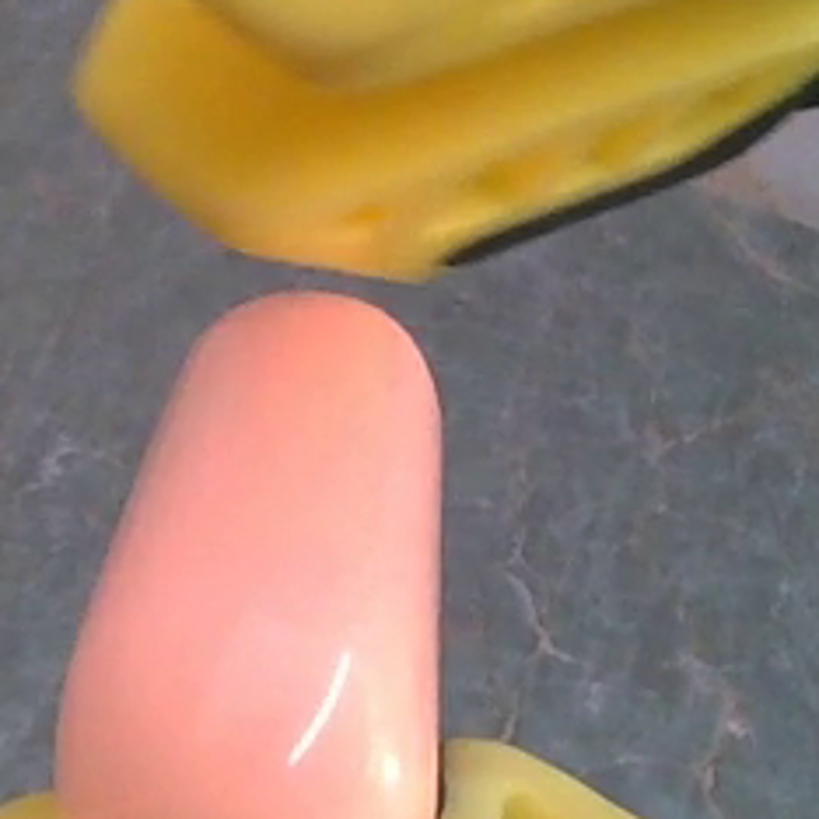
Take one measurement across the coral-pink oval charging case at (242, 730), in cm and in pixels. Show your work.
True size ≈ 2.0 cm
Endpoints: (61, 728), (435, 733)
Apparent size = √((435 - 61)² + (733 - 728)²) = 374 px
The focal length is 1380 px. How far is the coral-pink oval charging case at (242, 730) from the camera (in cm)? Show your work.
Distance from the camera = focal length · true size / apparent size = 1380 · 2.0 / 374 = 7.4 cm
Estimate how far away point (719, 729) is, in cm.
45.4
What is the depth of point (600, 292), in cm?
63.7
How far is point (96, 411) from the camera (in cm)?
54.3
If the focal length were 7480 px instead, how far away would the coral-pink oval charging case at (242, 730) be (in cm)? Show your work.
Distance from the camera = focal length · true size / apparent size = 7480 · 2.0 / 374 = 40.0 cm
